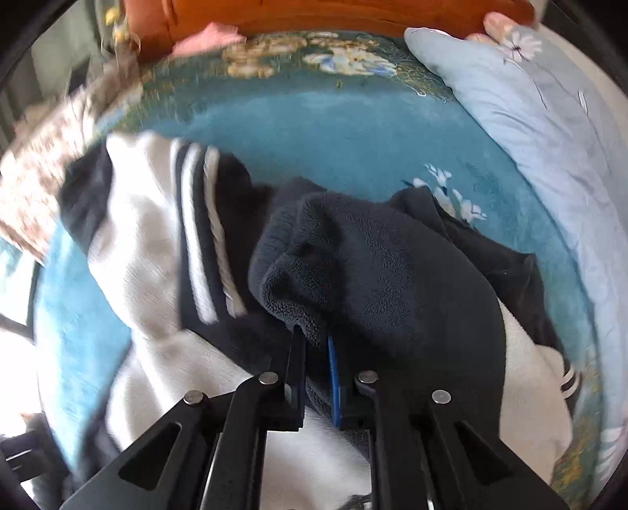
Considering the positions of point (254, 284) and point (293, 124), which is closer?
point (254, 284)

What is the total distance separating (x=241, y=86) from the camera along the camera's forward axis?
0.947 feet

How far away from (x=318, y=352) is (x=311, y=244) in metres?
0.051

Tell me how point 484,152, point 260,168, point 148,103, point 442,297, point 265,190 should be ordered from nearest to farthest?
point 442,297 → point 265,190 → point 260,168 → point 484,152 → point 148,103

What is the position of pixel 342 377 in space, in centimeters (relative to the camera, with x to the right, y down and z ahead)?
(1.0, 3.6, 7.4)

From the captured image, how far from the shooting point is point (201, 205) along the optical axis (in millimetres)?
138

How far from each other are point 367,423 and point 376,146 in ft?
0.807

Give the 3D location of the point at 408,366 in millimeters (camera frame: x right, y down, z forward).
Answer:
(46, 47, 103)

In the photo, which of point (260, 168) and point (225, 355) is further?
point (260, 168)

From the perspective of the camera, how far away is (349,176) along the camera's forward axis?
20.3 centimetres

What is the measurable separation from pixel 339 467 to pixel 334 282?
0.096m

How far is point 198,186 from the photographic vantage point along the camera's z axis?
0.462ft

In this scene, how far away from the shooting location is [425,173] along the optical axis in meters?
0.211

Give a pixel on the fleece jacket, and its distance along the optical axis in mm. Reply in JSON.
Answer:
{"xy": [377, 267], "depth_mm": 114}

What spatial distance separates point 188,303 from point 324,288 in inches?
3.13

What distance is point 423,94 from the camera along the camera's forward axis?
11.93 inches

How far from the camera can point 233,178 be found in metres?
0.159

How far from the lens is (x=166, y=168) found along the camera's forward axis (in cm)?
15.7
